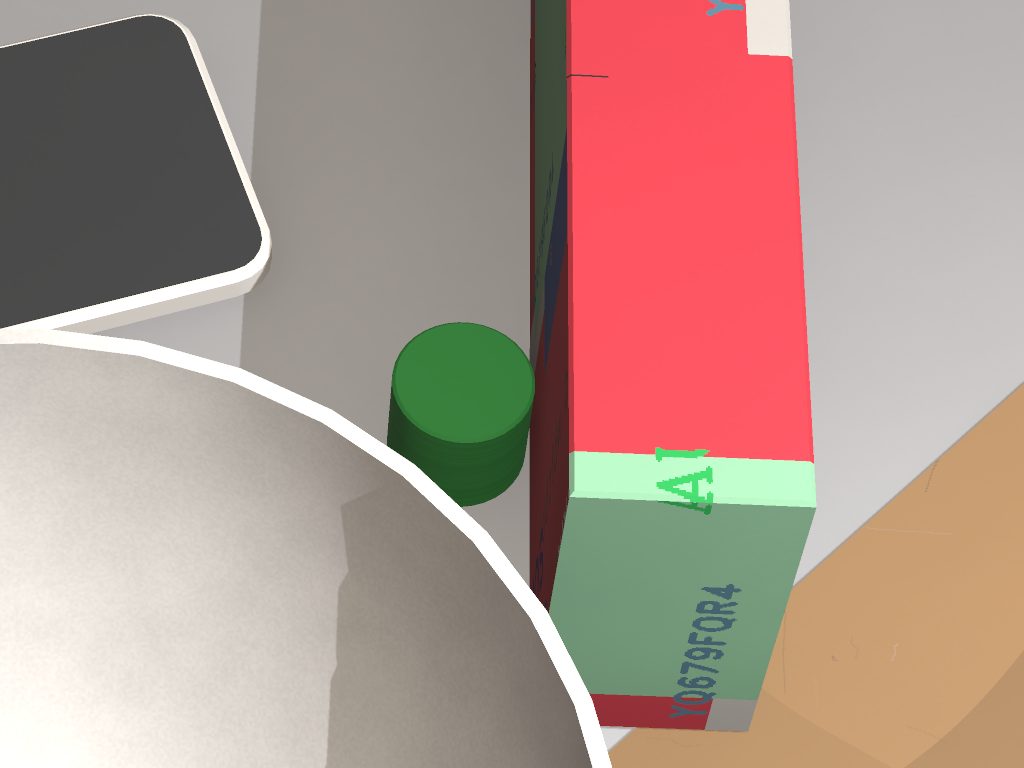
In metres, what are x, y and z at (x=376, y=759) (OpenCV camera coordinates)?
(-0.023, 0.065, 0.559)

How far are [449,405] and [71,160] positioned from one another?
0.332 feet

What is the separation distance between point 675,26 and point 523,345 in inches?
3.48

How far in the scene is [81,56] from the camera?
26.16 inches

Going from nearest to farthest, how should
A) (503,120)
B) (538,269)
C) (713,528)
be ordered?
(713,528) < (538,269) < (503,120)

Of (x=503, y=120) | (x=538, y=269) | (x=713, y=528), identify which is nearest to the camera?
(x=713, y=528)

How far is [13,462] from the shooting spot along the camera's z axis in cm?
55.9

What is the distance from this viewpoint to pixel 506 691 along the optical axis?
533 millimetres

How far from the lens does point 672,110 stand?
0.571 meters

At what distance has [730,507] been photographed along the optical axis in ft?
1.740

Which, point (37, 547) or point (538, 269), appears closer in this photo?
point (37, 547)

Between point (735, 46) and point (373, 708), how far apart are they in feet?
0.442

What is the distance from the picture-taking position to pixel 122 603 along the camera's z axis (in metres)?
0.572

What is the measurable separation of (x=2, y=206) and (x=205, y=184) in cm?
4.1

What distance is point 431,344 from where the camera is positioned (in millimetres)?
613

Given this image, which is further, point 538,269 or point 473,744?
point 538,269

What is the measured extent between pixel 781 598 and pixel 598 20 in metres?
0.110

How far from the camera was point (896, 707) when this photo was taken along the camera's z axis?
1.985ft

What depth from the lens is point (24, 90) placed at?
0.659 m

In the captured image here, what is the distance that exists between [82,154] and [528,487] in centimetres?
11.4

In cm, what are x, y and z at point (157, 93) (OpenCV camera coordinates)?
(-7.2, -5.9, 66.1)

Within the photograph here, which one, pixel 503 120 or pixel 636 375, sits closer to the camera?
pixel 636 375

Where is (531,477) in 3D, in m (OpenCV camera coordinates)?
(0.004, 0.018, 0.620)
